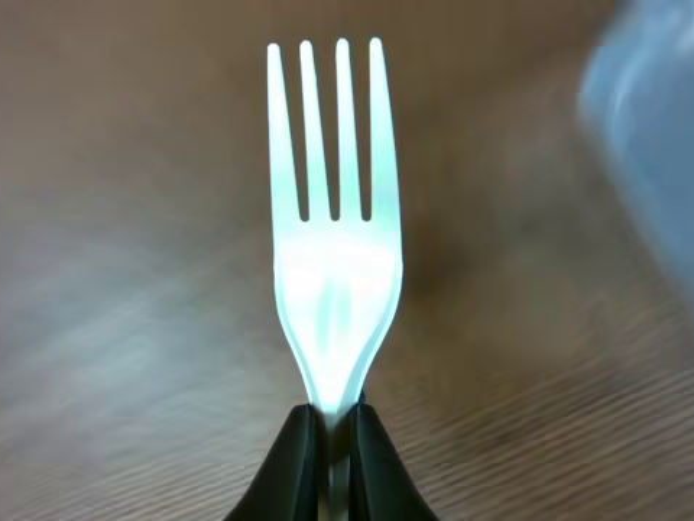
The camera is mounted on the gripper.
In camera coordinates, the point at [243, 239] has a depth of 14.3 cm.
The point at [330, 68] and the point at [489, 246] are 7.3 cm apart.
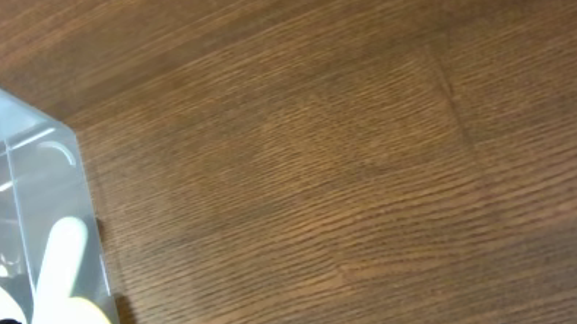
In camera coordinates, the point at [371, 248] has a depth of 22.4 cm.
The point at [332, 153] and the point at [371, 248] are 5.0 cm apart.
